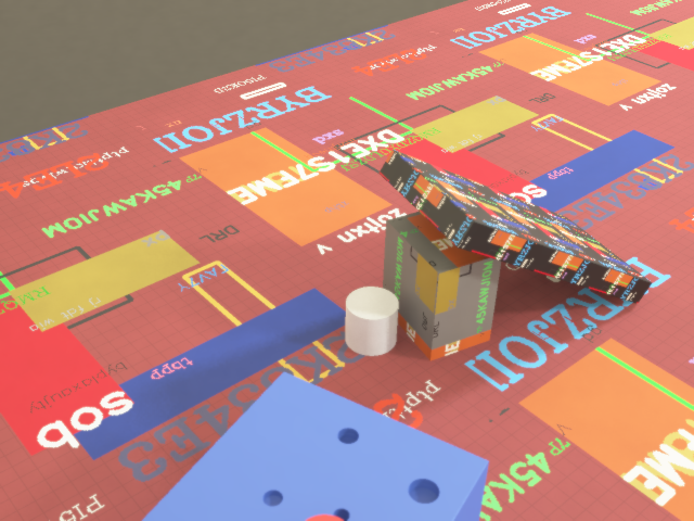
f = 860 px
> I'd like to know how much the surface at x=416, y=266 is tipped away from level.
90°.
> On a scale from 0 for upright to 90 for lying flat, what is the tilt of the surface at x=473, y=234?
1°.
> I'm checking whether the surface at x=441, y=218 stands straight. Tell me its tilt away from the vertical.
31°.
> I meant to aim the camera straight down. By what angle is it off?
54°.
